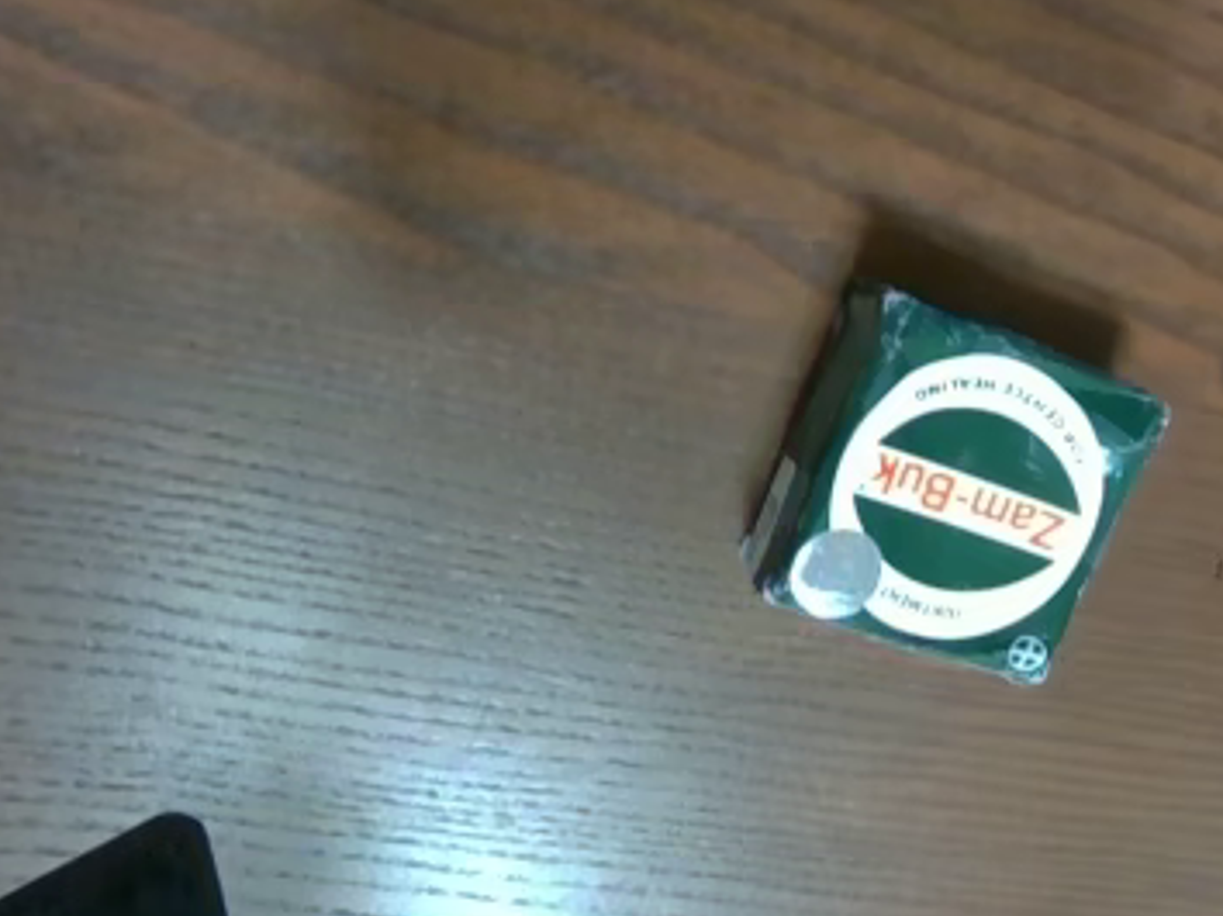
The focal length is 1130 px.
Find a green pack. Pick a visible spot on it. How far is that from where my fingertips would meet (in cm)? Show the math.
Where the fingertips would meet: at (740, 884), depth: about 9.5 cm
Green pack: at (969, 447), depth: about 21.1 cm
Ahead = object depth - fingertip depth = 21.1 - 9.5 = 11.6 cm
Right of the fingertips: about 4.2 cm
Down from the fingertips: about -4.1 cm
Distance = sqrt(ahead^2 + right^2 + down^2) = sqrt(11.6^2 + 4.2^2 + (-4.1)^2) = 13.0 cm
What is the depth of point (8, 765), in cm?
20.8
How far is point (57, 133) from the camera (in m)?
0.186
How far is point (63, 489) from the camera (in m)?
0.199
